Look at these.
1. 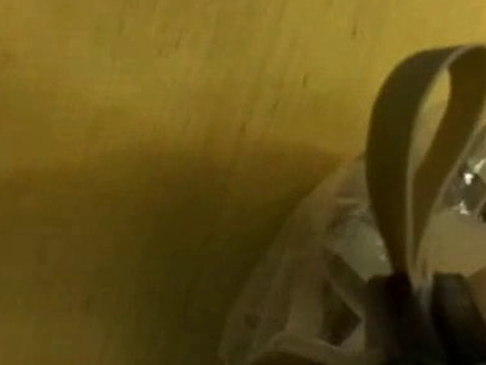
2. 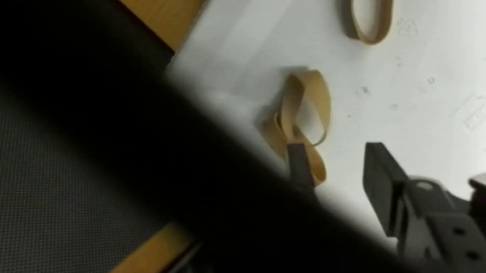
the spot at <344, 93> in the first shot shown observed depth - 38 cm
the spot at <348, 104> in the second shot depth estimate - 25 cm
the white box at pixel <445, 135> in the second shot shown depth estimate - 24 cm
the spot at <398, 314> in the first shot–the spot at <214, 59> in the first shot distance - 25 cm
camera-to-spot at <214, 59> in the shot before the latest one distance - 39 cm
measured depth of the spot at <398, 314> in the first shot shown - 15 cm
